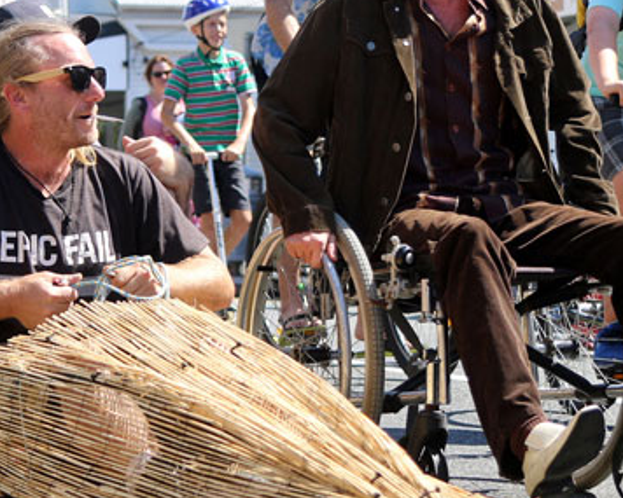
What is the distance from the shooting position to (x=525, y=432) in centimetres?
410

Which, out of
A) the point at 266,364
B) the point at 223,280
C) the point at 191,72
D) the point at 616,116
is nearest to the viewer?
the point at 266,364

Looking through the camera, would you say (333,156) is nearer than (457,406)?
Yes

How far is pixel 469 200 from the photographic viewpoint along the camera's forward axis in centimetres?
502

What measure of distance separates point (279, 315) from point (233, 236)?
614cm

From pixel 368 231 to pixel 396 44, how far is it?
553 mm

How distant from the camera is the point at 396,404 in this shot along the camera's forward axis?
4.84 meters

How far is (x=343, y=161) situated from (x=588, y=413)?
1474 millimetres

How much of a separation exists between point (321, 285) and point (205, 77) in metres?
6.61

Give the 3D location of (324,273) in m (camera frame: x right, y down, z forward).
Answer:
(0.04, 0.07, 5.14)

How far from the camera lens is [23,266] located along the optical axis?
183 inches

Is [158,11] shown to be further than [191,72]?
Yes

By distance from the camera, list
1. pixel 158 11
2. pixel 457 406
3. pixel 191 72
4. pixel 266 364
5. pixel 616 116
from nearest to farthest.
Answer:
1. pixel 266 364
2. pixel 616 116
3. pixel 457 406
4. pixel 191 72
5. pixel 158 11

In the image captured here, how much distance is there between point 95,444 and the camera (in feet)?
12.2

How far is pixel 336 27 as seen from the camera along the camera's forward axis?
5207mm

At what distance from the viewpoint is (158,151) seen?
5.75 meters

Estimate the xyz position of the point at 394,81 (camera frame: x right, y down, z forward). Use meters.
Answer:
(0.24, -0.49, 5.12)

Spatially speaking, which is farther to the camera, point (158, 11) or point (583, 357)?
point (158, 11)

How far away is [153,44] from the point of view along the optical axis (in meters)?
35.0

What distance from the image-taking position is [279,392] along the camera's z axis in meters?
3.66

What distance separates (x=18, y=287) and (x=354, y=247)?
1.02m

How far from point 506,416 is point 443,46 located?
4.69 feet

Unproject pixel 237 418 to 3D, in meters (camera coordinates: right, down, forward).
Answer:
(-0.15, 0.34, 3.48)
